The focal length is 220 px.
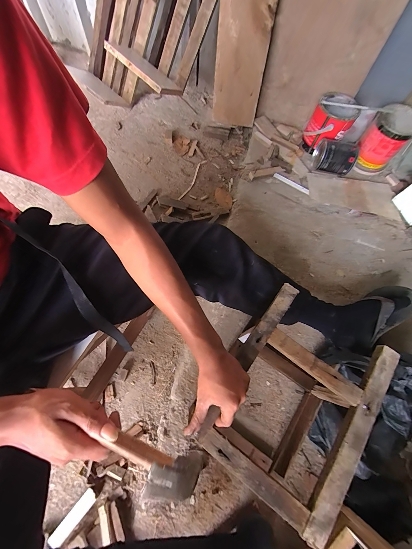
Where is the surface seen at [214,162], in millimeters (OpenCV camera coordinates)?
(37, -465, 929)

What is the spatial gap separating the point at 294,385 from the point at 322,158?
818 millimetres

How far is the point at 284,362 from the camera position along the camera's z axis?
0.597 m

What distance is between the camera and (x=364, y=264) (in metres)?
0.768

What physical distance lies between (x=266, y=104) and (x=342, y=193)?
49.7 centimetres

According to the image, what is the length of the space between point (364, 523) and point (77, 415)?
59.1 centimetres

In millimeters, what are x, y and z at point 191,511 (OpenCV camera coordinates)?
(-31, 525, 495)

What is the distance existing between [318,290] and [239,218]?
36.0 cm

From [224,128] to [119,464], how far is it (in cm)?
120.1

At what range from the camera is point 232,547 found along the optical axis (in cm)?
40.8

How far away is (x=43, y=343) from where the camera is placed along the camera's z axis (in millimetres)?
345

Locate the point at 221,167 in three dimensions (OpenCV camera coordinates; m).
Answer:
(0.063, -0.437, 0.915)

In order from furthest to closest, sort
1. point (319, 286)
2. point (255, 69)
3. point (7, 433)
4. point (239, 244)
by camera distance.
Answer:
point (255, 69)
point (319, 286)
point (239, 244)
point (7, 433)

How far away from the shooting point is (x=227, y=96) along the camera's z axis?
899 mm

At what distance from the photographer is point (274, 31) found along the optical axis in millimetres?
735

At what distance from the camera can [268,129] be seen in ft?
3.138

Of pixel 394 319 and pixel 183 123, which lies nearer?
pixel 394 319

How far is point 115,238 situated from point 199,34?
0.957m

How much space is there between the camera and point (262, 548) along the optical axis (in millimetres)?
433

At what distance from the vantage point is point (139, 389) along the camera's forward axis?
0.608m

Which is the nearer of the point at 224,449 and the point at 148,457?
the point at 148,457

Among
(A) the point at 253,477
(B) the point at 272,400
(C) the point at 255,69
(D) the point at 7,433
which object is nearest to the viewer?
(D) the point at 7,433
